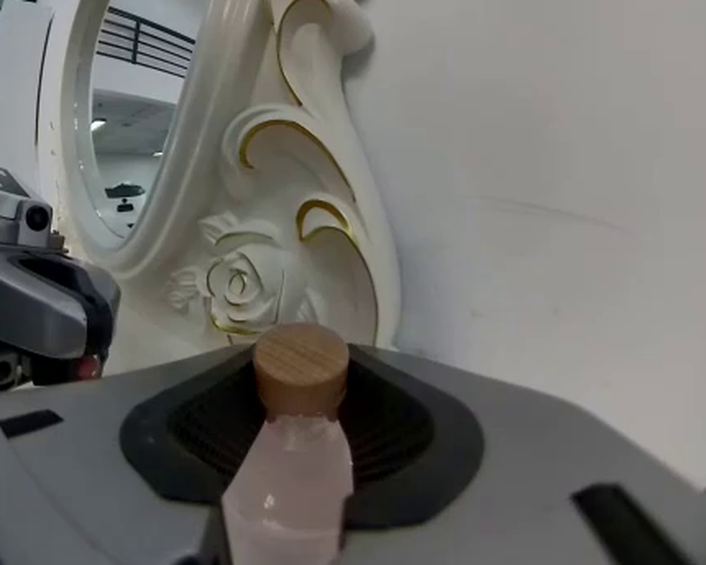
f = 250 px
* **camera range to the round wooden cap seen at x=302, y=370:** 9 centimetres
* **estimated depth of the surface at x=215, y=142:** 12 centimetres
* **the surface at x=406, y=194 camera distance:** 11 centimetres
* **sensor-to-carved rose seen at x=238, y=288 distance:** 14 centimetres
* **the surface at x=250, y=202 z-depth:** 13 centimetres
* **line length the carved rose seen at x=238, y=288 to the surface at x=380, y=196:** 10 centimetres
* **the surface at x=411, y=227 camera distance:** 11 centimetres
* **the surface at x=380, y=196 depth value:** 11 centimetres
